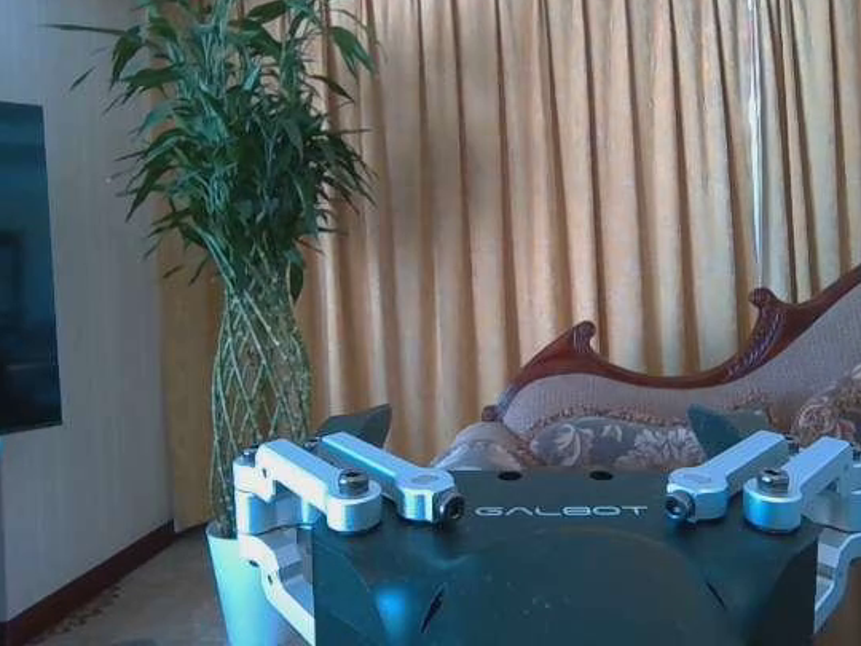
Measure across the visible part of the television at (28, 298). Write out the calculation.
True size ≈ 93.2 cm
Edges: (28, 106), (28, 428)
Size in the image = 428 - 106 = 322 px
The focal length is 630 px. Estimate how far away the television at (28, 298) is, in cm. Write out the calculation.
Depth = focal length · true size / size in the image = 630 · 93.2 / 322 = 182.3 cm
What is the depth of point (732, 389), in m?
1.892
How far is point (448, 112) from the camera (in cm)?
258.7
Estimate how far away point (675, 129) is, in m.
2.495
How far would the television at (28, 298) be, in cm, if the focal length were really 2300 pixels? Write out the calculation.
Depth = focal length · true size / size in the image = 2300 · 93.2 / 322 = 665.7 cm
